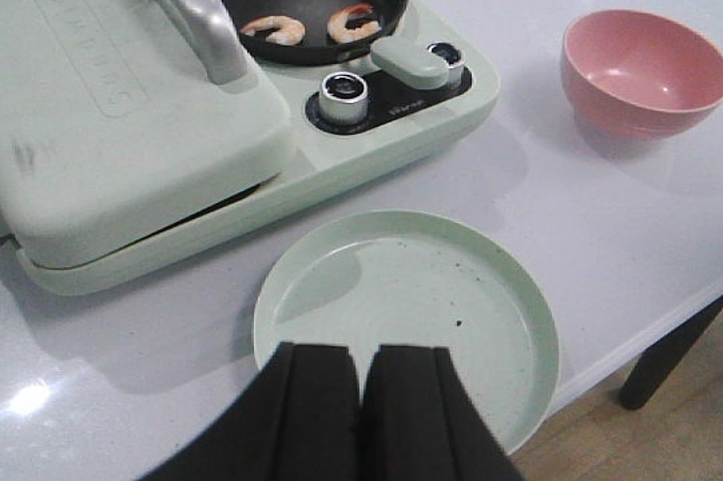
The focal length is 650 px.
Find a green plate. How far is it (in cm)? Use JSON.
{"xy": [377, 278], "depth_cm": 43.6}
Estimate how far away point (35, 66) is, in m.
0.39
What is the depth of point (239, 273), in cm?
43.4
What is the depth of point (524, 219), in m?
0.49
